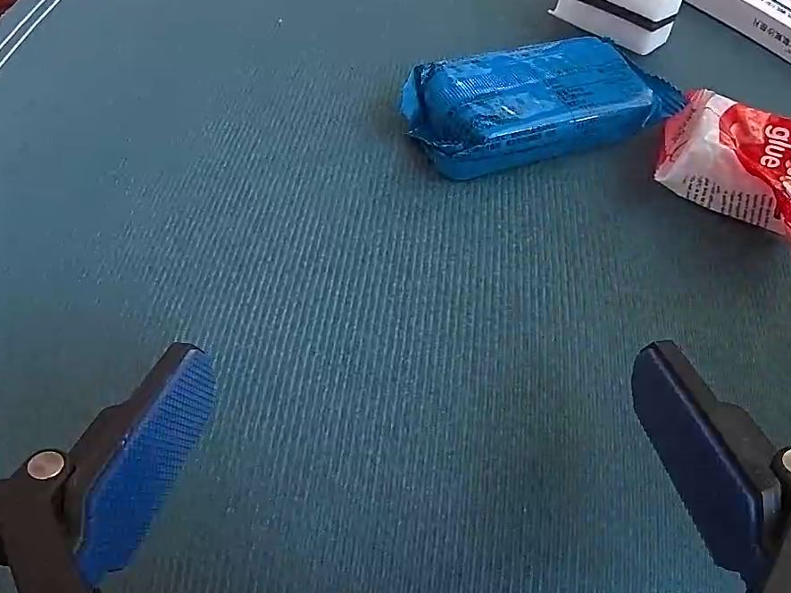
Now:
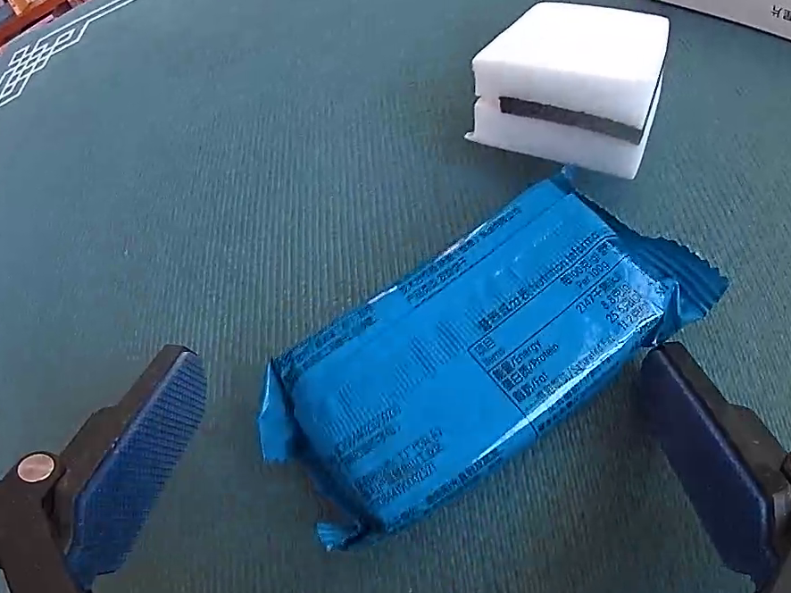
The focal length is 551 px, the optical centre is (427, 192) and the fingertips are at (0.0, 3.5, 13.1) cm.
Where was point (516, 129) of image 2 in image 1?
[582, 12]
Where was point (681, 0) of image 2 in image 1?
[695, 1]
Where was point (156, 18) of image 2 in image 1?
out of view
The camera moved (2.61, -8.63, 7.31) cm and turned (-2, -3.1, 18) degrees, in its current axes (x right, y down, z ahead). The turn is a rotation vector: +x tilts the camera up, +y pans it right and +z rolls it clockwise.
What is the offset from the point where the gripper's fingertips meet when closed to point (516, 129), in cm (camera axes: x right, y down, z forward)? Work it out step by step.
Same point in image 1: (582, 12)
Lens distortion: too large to triangulate
Depth by eye ≈ 13.9 cm
Right of the camera = (x − centre x) × depth / focal length = (516 − 427) × 13.9 / 551 = 2.2 cm
Down from the camera = (y − centre y) × depth / focal length = (129 − 192) × 13.9 / 551 = -1.6 cm
From the fingertips = (right, down, depth) − fingertips = (2.2, -1.6, 13.9) − (0.0, 3.5, 13.1) = (2.2, -5.1, 0.8) cm
Between the fingers? no
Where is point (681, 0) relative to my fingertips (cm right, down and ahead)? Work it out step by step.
Same point in image 1: (695, 1)
Lens distortion: too large to triangulate
Depth by eye ≈ 18.3 cm
Right of the camera ≈ 9.6 cm
Down from the camera ≈ -7.2 cm
From the fingertips = (right, down, depth) − fingertips = (9.6, -7.2, 18.3) − (0.0, 3.5, 13.1) = (9.6, -10.7, 5.2) cm
Between the fingers? no
